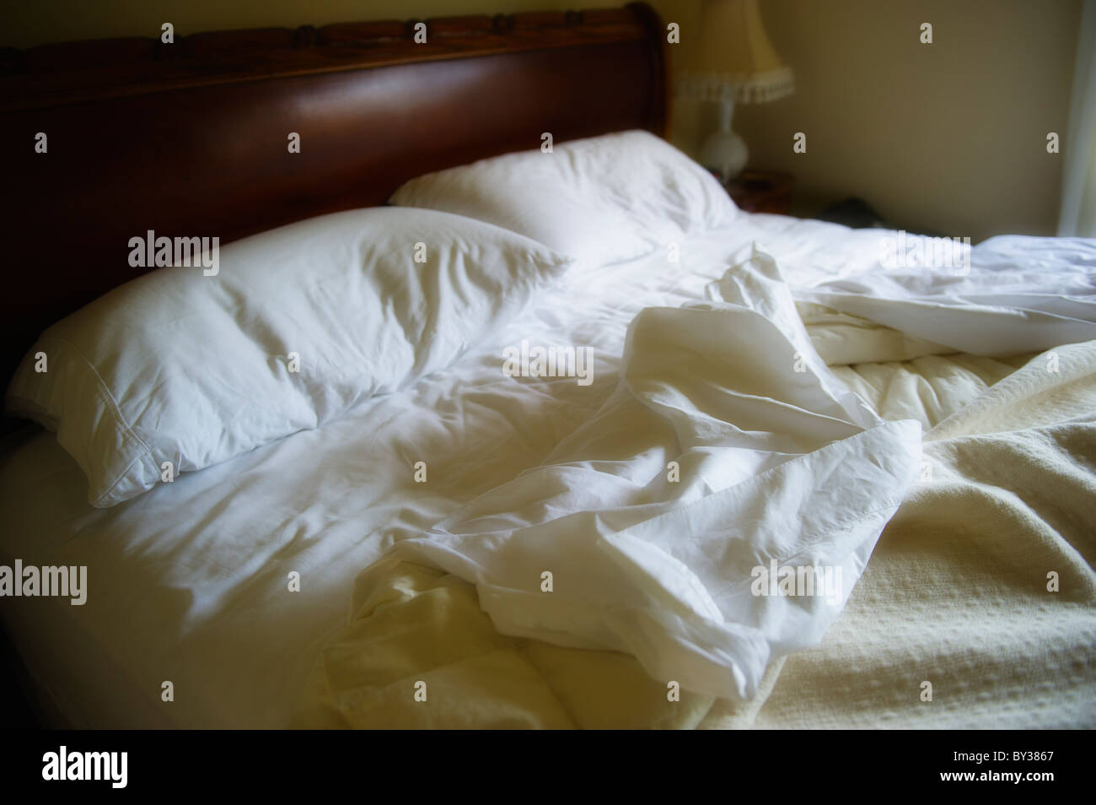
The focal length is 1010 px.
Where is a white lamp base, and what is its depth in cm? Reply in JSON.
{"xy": [724, 147], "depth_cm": 238.2}
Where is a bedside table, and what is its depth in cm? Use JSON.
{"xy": [760, 191], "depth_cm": 240.4}
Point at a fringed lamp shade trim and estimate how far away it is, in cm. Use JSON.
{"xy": [737, 86], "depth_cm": 226.2}
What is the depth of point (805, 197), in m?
2.562
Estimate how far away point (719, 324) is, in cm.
137.3
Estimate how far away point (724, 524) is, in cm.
113.5
